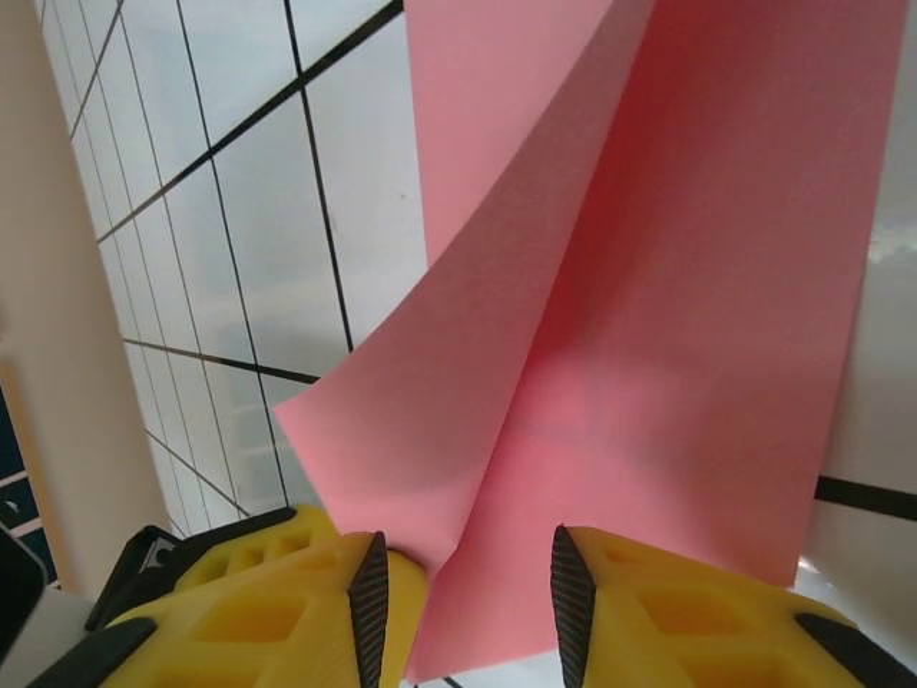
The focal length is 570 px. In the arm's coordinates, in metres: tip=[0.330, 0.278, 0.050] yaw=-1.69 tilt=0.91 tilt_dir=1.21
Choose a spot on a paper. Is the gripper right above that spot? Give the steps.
Paper: at (664, 422)
Where the gripper would land: (612, 484)
Offset right in the image: about 0.011 m
Offset up in the image: about 0.017 m
Image right, in the arm's axes = (cos(yaw), sin(yaw)) = (cos(-1.69), sin(-1.69)) = (-0.119, -0.993)
Image up, in the arm's axes = (-sin(yaw), cos(yaw)) = (0.993, -0.119)
Move = offset right * image right + offset up * image up = 0.011 * (-0.119, -0.993) + 0.017 * (0.993, -0.119) = (0.016, -0.013) m
Target = tip + move = (0.330, 0.278) + (0.016, -0.013) = (0.346, 0.265) m
Distance to move = sqrt(0.016^2 + (-0.013)^2) = 0.021 m
Lined up (within 0.02 m)? 0.021 >= 0.02, so no
